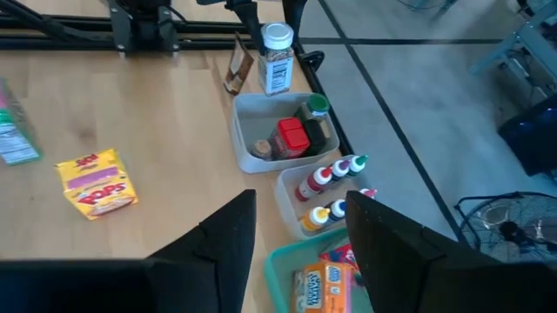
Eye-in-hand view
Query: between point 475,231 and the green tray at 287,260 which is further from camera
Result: Point 475,231
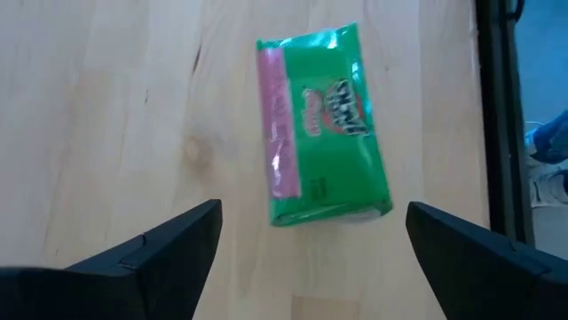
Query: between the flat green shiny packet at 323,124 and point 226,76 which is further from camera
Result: Point 226,76
